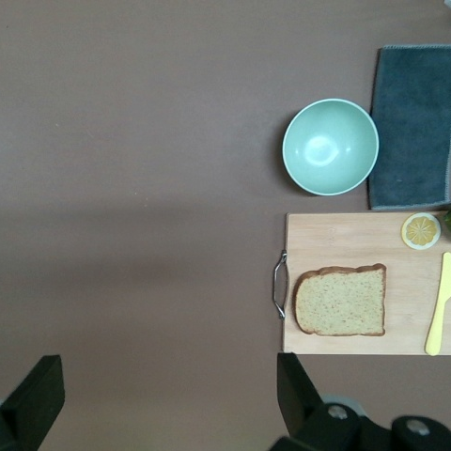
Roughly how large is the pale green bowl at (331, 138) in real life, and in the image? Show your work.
True span: about 13.4 cm
Opposite edges: (330, 99), (330, 194)
Span in pixels = 194 - 99 = 95 px
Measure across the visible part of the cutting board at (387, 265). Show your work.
True span: about 23.5 cm
Opposite edges: (387, 353), (388, 212)
Span in pixels = sqrt((388 - 387)^2 + (353 - 212)^2) = 141 px
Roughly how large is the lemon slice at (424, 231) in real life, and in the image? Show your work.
True span: about 5.8 cm
Opposite edges: (401, 231), (440, 231)
Span in pixels = 440 - 401 = 39 px
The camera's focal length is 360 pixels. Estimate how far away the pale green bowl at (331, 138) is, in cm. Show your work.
Depth = focal length * true span / span in pixels = 360 * 13.4 / 95 = 50.8 cm
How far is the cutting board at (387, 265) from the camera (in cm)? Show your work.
Depth = focal length * true span / span in pixels = 360 * 23.5 / 141 = 60.0 cm
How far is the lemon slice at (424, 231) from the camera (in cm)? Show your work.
Depth = focal length * true span / span in pixels = 360 * 5.8 / 39 = 53.5 cm
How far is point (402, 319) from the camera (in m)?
0.59
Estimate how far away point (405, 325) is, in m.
0.59
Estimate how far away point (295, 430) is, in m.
0.11
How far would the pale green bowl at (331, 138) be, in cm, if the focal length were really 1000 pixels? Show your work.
Depth = focal length * true span / span in pixels = 1000 * 13.4 / 95 = 141.1 cm
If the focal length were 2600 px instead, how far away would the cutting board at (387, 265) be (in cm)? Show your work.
Depth = focal length * true span / span in pixels = 2600 * 23.5 / 141 = 433.3 cm
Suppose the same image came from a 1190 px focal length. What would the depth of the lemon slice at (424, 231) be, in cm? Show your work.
Depth = focal length * true span / span in pixels = 1190 * 5.8 / 39 = 177.0 cm
